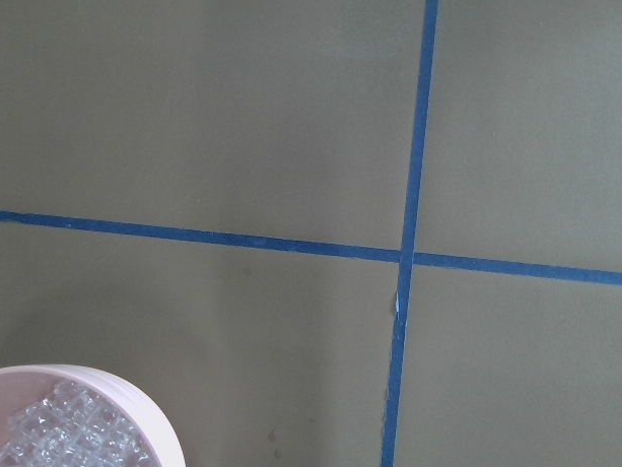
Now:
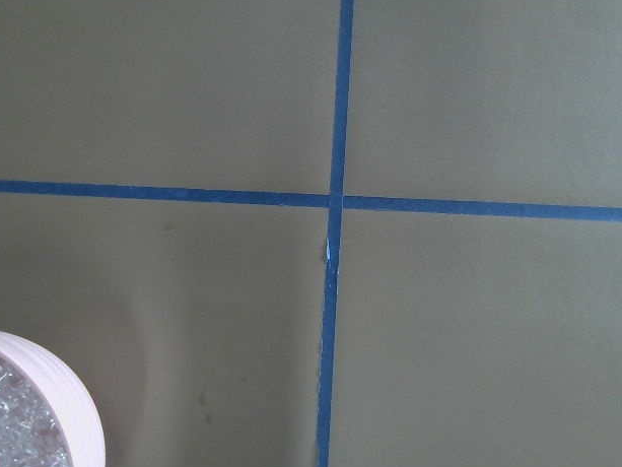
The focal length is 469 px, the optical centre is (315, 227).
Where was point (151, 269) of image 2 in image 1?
[229, 311]
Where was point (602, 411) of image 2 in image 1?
out of view
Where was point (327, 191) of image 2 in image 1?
[398, 247]
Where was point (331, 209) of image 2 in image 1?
[401, 264]
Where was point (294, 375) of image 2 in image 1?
[360, 419]
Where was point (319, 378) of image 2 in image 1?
[383, 423]
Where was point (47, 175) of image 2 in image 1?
[134, 217]
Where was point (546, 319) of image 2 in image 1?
[604, 380]
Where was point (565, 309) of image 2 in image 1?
out of view
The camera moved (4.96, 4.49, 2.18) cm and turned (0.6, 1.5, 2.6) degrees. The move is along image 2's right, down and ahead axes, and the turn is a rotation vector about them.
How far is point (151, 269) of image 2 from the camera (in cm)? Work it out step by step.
In image 1: (229, 311)
Lens distortion: small
Without the rotation = (229, 311) rotated by (-0.6, -1.5, -2.6) degrees = (220, 321)
Disparity in x = 220 - 151 = 69 px
Pixels from centre = 220 - 315 = -95 px
Depth = (focal length × move right - pixels from centre × move ahead) / disparity = (469 × 4.96 - (-95) × 2.18) / 69 = (2326.24 - (-207.1)) / 69 = 2533.34 / 69 = 36.7 cm
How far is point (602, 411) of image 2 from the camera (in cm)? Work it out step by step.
In image 1: out of view, so can't triangulate
Depth by eye ≈ 34.0 cm
